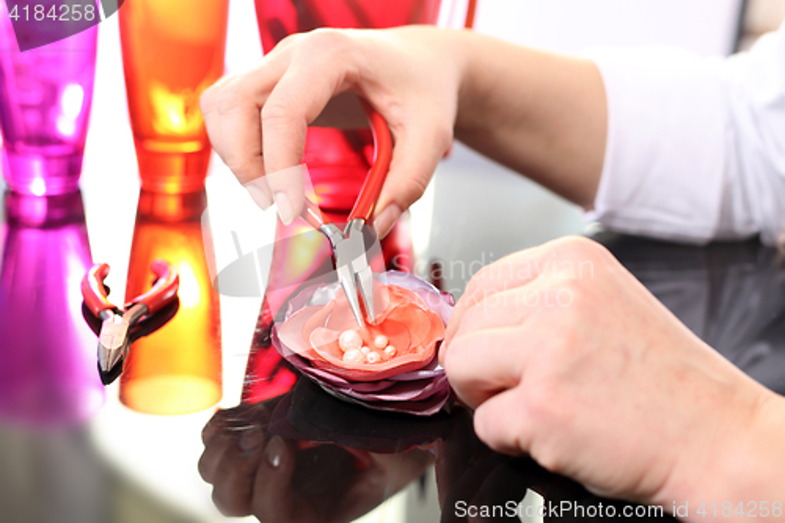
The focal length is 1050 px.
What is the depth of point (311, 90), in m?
0.592
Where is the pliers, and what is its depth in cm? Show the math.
Pixel: (355, 228)
Edge pixels: (360, 327), (374, 110)
Span in pixels = √((374 - 360)² + (327 - 110)²) = 217 px
Real span ≈ 11.3 cm
Depth = focal length · real span / span in pixels = 1050 · 11.3 / 217 = 54.7 cm
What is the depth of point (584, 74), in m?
0.798
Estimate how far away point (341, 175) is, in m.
0.757
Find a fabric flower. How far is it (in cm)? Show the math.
Pixel: (371, 347)
Edge pixels: (273, 327), (435, 354)
Span in pixels = √((435 - 273)² + (354 - 327)²) = 164 px
Real span ≈ 7.8 cm
Depth = focal length · real span / span in pixels = 1050 · 7.8 / 164 = 49.9 cm
